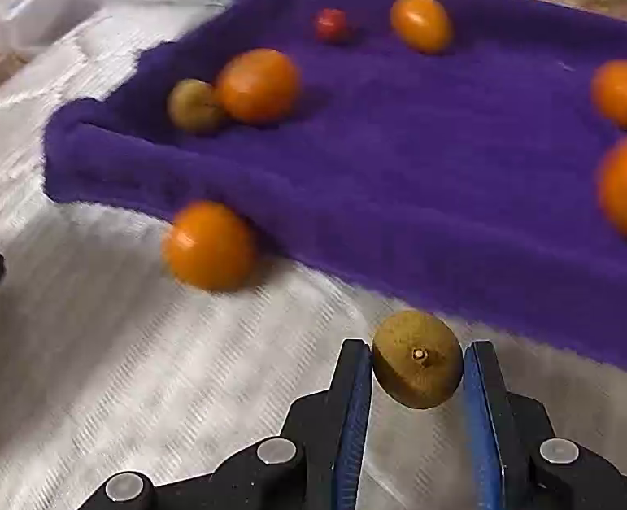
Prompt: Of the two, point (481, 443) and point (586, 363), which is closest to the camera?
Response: Point (481, 443)

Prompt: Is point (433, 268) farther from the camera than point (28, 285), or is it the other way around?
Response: Point (28, 285)

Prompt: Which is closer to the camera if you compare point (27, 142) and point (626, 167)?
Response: Point (626, 167)

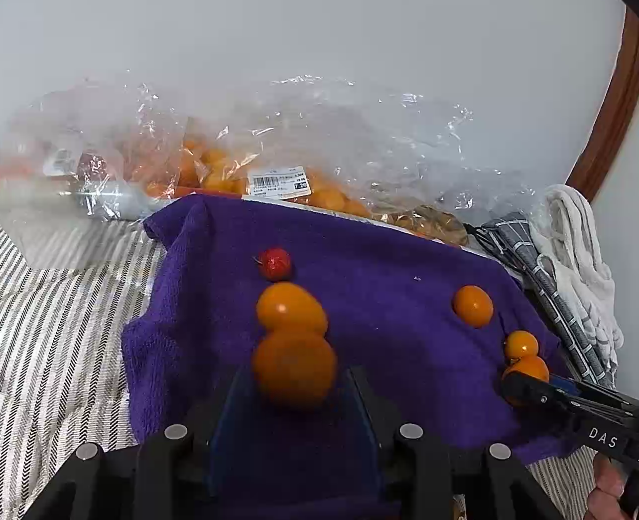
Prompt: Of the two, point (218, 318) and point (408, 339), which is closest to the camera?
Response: Point (218, 318)

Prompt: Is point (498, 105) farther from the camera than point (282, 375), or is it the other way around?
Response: Point (498, 105)

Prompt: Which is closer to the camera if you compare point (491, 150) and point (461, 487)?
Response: Point (461, 487)

